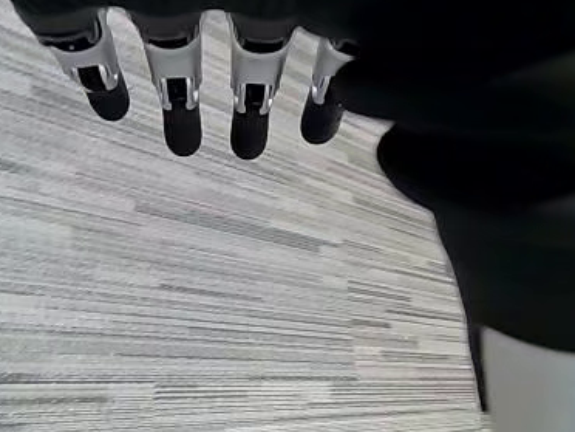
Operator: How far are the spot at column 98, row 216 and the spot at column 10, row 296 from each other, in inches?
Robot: 5.9 in
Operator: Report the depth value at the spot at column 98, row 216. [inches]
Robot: 24.9 in
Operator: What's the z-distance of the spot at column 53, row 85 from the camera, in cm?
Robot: 62.3 cm
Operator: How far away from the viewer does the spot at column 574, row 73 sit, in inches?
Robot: 2.2 in
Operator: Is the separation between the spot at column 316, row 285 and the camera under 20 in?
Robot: No
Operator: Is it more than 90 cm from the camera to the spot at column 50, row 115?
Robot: No
